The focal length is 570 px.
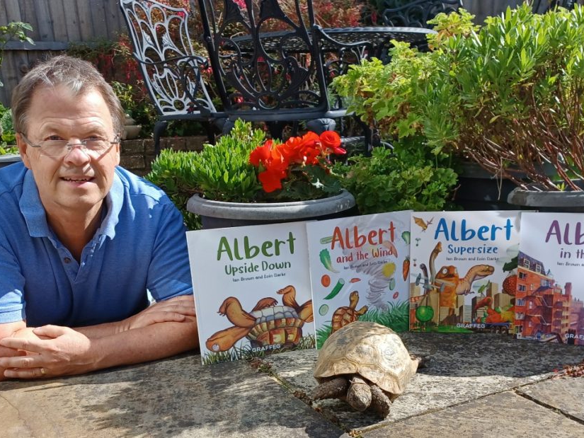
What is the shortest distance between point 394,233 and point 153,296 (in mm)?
998

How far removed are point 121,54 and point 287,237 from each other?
4503 mm

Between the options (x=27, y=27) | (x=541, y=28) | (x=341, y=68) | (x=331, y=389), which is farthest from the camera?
(x=27, y=27)

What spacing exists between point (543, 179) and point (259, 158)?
45.2 inches

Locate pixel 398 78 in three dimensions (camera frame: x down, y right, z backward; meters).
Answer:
(-0.67, 0.51, -2.71)

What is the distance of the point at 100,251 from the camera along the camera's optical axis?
2.16 m

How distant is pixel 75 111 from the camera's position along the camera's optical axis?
195cm

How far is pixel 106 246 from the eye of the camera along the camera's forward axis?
2.18 m

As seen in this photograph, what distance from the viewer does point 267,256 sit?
2.15 meters

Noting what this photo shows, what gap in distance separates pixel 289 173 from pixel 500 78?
2.88 feet

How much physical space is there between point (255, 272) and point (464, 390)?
840 millimetres

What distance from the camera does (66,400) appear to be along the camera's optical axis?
184 cm

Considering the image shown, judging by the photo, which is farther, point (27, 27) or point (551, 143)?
point (27, 27)

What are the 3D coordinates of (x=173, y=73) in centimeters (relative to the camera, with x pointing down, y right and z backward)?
(-123, -101, -482)

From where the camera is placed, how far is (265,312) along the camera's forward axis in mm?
2154

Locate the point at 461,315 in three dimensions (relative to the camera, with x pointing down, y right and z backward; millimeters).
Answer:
(390, 687, -2285)

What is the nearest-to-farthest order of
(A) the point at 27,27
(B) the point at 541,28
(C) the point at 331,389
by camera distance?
(C) the point at 331,389 < (B) the point at 541,28 < (A) the point at 27,27

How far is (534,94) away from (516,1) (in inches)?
229

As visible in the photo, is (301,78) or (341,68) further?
(341,68)

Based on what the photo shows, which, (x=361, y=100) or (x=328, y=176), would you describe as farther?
(x=361, y=100)

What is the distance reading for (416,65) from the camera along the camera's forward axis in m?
2.57

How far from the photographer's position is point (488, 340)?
222 cm

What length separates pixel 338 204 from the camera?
2218 millimetres
